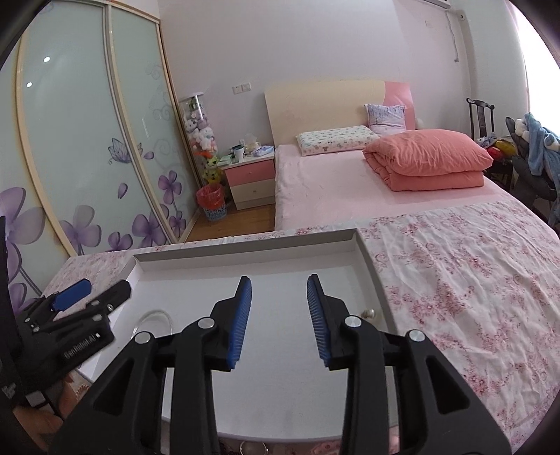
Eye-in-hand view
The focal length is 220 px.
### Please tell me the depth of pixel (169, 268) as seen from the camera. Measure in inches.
11.2 in

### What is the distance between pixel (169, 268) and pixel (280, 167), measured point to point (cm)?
132.4 cm

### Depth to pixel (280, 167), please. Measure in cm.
150.4 cm

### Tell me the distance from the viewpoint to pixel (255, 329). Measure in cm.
19.3 cm

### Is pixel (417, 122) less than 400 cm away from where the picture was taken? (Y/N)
Y

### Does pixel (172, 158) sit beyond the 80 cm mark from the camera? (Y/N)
Y

